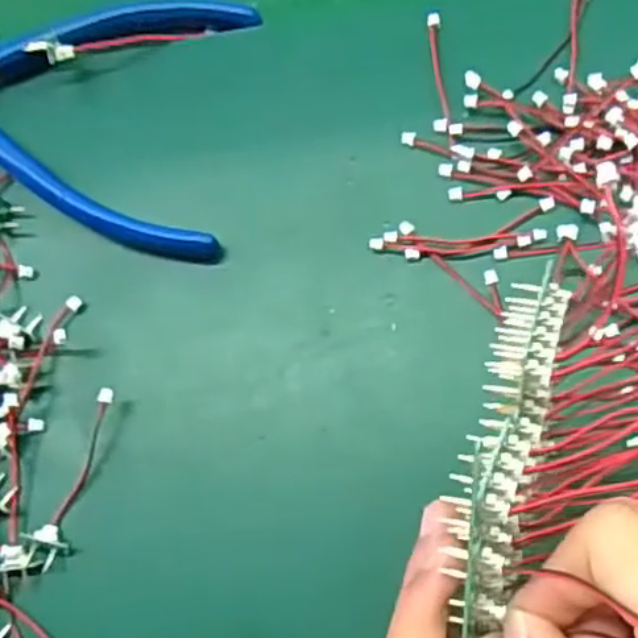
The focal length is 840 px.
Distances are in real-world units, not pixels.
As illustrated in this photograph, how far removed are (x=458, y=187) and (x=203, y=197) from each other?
0.10 m

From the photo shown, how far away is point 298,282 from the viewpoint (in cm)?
32.3

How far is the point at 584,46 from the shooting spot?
12.74 inches

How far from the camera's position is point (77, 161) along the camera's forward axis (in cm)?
35.6

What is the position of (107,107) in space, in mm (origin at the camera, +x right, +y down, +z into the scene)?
(-78, -77, 365)

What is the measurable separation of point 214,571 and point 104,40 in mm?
208

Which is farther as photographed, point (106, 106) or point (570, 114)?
point (106, 106)

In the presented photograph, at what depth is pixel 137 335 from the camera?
33.0 centimetres

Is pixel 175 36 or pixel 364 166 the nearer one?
pixel 364 166

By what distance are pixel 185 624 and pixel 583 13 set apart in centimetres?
26.6

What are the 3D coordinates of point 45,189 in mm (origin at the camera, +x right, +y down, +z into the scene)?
(-94, -42, 335)

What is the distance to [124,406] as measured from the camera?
1.058ft

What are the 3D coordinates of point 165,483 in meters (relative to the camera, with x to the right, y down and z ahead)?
(-0.053, 0.060, 0.307)

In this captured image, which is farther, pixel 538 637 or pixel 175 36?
pixel 175 36

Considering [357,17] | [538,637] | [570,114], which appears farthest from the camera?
[357,17]

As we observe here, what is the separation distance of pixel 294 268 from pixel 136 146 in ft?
0.26

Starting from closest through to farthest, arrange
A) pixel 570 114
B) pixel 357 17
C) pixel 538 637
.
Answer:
pixel 538 637
pixel 570 114
pixel 357 17

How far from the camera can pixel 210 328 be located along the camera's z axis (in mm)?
325

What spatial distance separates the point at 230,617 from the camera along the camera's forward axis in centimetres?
28.4

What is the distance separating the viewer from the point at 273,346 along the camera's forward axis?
1.036 ft

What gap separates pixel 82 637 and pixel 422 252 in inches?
7.12

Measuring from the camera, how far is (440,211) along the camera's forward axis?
317mm

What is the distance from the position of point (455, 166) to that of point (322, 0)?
9.5 cm
